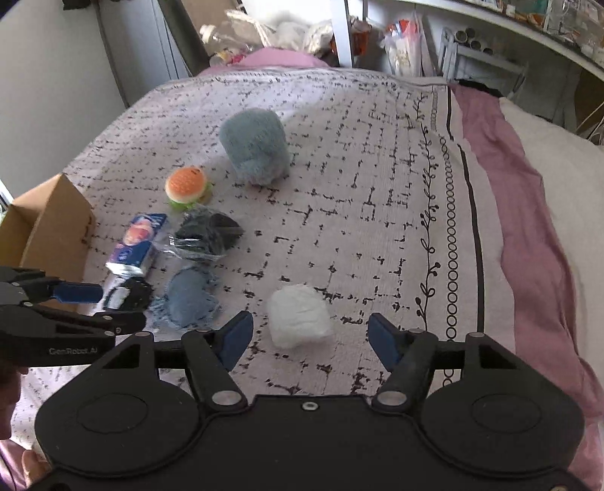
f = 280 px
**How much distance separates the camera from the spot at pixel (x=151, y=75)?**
114.7 centimetres

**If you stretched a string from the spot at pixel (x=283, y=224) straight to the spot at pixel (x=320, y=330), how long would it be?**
12.1 centimetres

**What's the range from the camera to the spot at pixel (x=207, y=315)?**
21.1 centimetres

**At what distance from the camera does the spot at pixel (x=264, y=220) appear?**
28.2 centimetres

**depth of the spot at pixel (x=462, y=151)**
34.3 centimetres

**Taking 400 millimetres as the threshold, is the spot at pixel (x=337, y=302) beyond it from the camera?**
No

